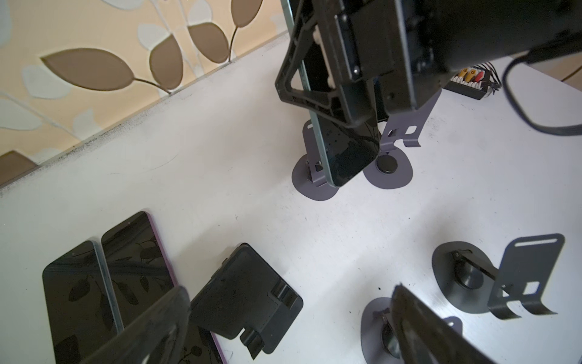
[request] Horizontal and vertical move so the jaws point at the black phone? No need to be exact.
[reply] right 52 mm; up 27 mm
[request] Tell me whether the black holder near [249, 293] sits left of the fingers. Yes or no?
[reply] yes
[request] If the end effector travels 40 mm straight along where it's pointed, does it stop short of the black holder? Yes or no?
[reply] yes
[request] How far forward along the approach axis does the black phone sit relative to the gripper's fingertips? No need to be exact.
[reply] 115 mm
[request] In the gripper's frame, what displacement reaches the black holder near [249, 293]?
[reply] left 39 mm; down 90 mm; forward 66 mm
